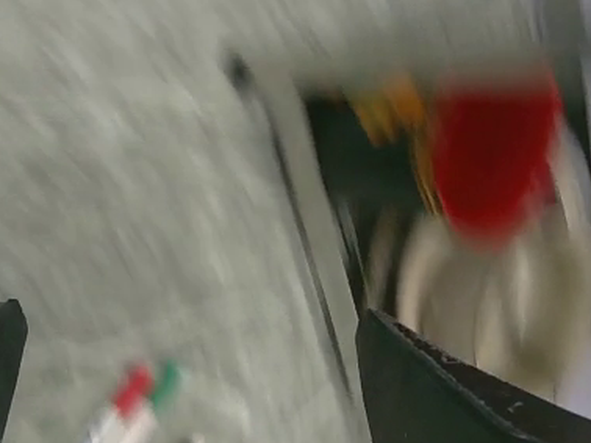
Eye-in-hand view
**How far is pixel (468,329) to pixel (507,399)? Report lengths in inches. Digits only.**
13.2

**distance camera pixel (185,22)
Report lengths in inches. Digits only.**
13.7

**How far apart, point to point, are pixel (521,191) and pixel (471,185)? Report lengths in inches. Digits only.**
1.1

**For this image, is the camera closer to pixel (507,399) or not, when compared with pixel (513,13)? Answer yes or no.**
Yes

